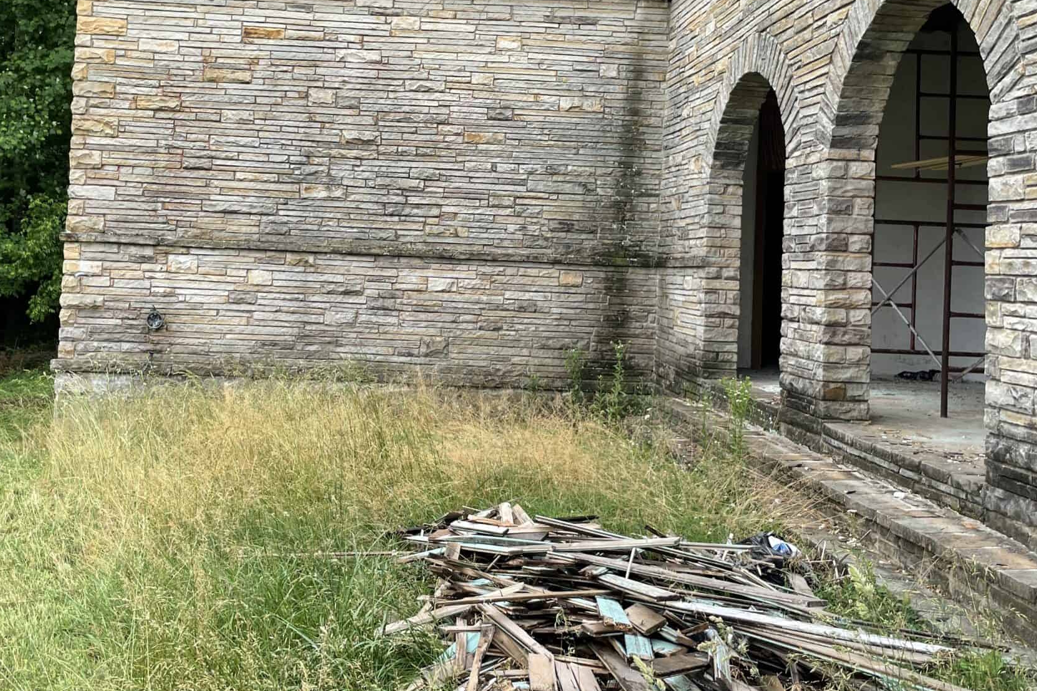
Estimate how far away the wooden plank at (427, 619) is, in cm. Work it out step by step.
Edge pixels: (378, 633), (469, 605)
Real size ≈ 40.3 cm
Size in pixels = √((469 - 378)² + (633 - 605)²) = 95 px
Focal length ≈ 980 px
Distance from the camera = focal length · real size / size in pixels = 980 · 40.3 / 95 = 415.7 cm
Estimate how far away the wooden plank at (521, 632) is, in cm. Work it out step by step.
Edge pixels: (484, 603), (553, 660)
Real size ≈ 35.3 cm
Size in pixels = √((553 - 484)² + (660 - 603)²) = 89 px
Distance from the camera = focal length · real size / size in pixels = 980 · 35.3 / 89 = 388.7 cm
